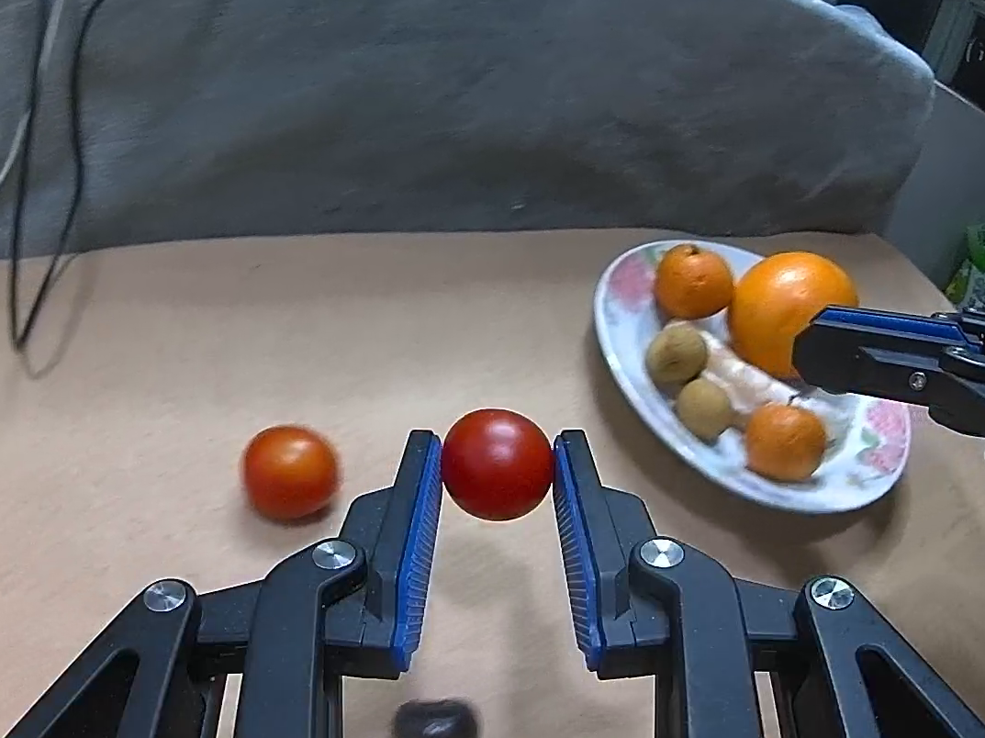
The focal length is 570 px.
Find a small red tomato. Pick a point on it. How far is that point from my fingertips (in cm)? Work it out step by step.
Where the fingertips would meet: pixel (496, 448), depth ≈ 13.1 cm
Small red tomato: pixel (496, 452), depth ≈ 11.3 cm
Ahead = object depth - fingertip depth = 11.3 - 13.1 = -1.8 cm
Right of the fingertips ≈ 0.0 cm
Down from the fingertips ≈ -0.4 cm
Total distance = √(ahead² + right² + down²) = √((-1.8)² + 0.0² + (-0.4)²) = 1.8 cm
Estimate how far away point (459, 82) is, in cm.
25.8
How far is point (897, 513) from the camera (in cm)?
21.8
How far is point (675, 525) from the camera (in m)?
0.20
